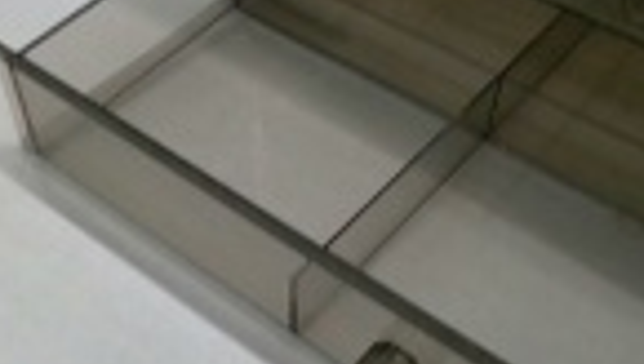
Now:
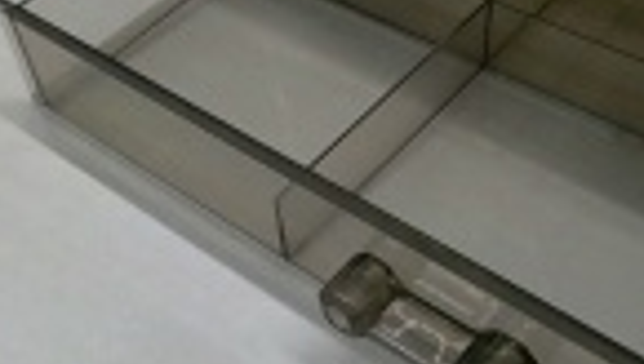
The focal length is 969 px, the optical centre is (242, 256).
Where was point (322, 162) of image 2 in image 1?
[337, 241]
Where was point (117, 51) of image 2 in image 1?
[110, 99]
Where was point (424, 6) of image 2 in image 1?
[426, 72]
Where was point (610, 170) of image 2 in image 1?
[611, 252]
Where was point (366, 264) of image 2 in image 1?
[389, 353]
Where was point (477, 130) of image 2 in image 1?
[479, 203]
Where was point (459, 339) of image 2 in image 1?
out of view
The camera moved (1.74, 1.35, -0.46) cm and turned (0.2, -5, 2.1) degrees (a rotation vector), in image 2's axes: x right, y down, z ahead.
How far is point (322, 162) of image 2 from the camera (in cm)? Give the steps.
Same point in image 1: (337, 241)
Lens distortion: small
Corrected for the turn = (337, 241) rotated by (-0.2, 5, -2.1) degrees = (423, 239)
Shift in x = 423 - 322 = 101 px
Pixels from centre = 423 - 242 = 181 px
Depth = (focal length * move right - pixels from centre * move ahead) / shift = (969 * 1.74 - 181 * (-0.46)) / 101 = (1686.06 - (-83.26)) / 101 = 1769.32 / 101 = 17.5 cm
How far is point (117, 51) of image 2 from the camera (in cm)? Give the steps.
Same point in image 1: (110, 99)
Lens distortion: small
Corrected for the turn = (110, 99) rotated by (-0.2, 5, -2.1) degrees = (190, 107)
Shift in x = 190 - 117 = 73 px
Pixels from centre = 190 - 242 = -52 px
Depth = (focal length * move right - pixels from centre * move ahead) / shift = (969 * 1.74 - (-52) * (-0.46)) / 73 = (1686.06 - 23.92) / 73 = 1662.14 / 73 = 22.8 cm
